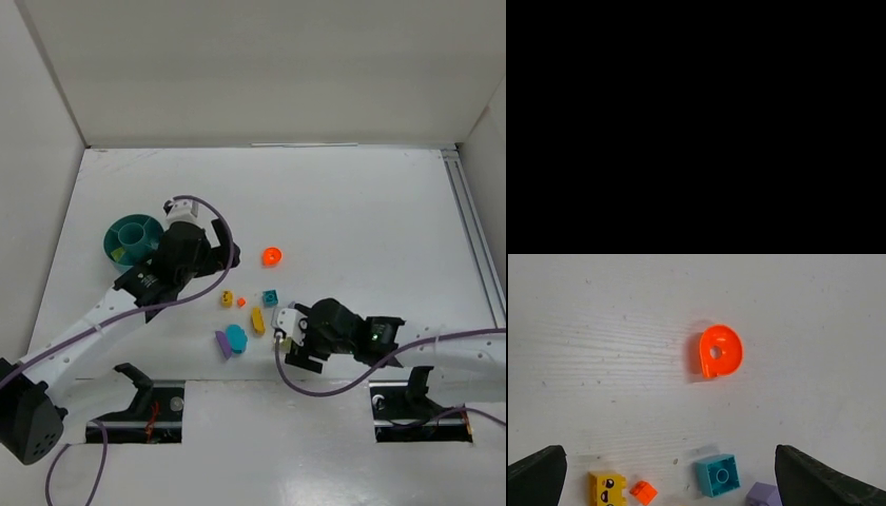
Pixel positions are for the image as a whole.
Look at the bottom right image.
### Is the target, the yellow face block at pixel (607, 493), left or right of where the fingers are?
Left.

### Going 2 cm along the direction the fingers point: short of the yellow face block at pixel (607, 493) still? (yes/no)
Yes.

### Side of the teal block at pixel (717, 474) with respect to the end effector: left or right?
Right.

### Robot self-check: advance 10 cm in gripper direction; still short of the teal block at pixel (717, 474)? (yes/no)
No.

